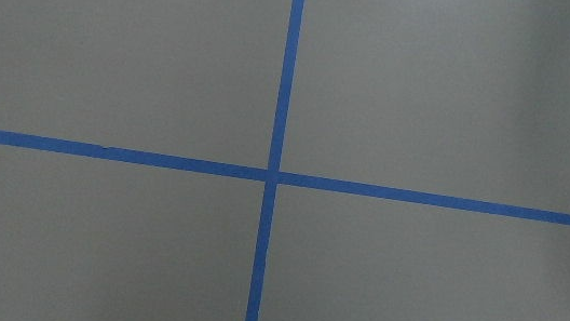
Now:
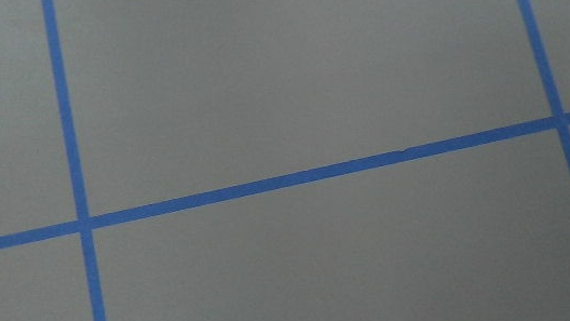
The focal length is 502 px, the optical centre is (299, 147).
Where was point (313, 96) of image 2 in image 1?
[40, 55]
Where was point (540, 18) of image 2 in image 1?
[297, 76]
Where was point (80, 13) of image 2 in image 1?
out of view
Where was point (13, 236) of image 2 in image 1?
out of view
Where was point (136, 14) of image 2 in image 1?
out of view
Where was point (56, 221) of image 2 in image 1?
out of view
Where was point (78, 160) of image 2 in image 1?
out of view
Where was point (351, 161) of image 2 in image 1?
[51, 135]
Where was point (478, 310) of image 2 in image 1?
out of view
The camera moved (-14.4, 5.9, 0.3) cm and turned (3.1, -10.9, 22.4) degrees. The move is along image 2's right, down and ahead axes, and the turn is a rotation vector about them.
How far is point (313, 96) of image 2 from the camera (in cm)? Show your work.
Match in image 1: (40, 55)
Lens distortion: small
Corrected for the turn = (40, 55) rotated by (-3.1, 10.9, -22.4) degrees = (141, 168)
Disparity in x = 141 - 313 = -172 px
Pixels from centre = 141 - 299 = -158 px
Depth = (focal length · move right - pixels from centre · move ahead) / disparity = (502 · (-14.4) - (-158) · 0.3) / (-172) = (-7228.8 - (-47.4)) / (-172) = -7181.4 / (-172) = 41.8 cm
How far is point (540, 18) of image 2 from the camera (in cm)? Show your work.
Match in image 1: (297, 76)
Lens distortion: small
Corrected for the turn = (297, 76) rotated by (-3.1, 10.9, -22.4) degrees = (369, 90)
Disparity in x = 369 - 540 = -171 px
Pixels from centre = 369 - 299 = 70 px
Depth = (focal length · move right - pixels from centre · move ahead) / disparity = (502 · (-14.4) - 70 · 0.3) / (-171) = (-7228.8 - 21) / (-171) = -7249.8 / (-171) = 42.4 cm
